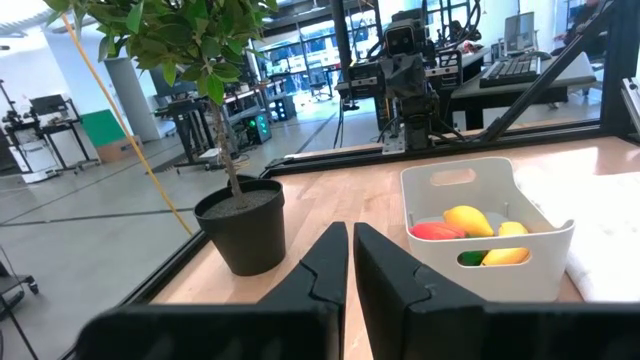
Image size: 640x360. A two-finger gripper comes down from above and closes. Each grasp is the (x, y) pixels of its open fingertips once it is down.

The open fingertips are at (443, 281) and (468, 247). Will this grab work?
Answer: Yes

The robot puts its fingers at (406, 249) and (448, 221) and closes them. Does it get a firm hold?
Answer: No

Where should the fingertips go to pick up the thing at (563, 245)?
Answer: [[479, 280], [481, 234]]

